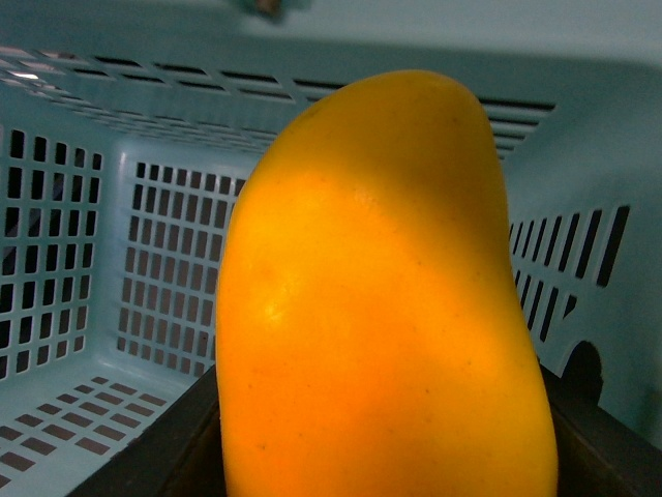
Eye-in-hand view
Operator: Which vertical way does the arm shift, in its camera's picture, to aim straight at the mango at x=382, y=300?
Robot: Up.
